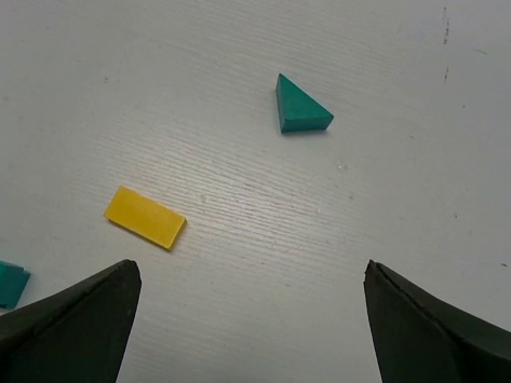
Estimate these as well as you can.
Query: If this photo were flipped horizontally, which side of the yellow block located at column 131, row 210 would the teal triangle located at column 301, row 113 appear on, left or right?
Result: left
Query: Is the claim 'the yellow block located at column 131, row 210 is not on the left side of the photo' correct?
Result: no
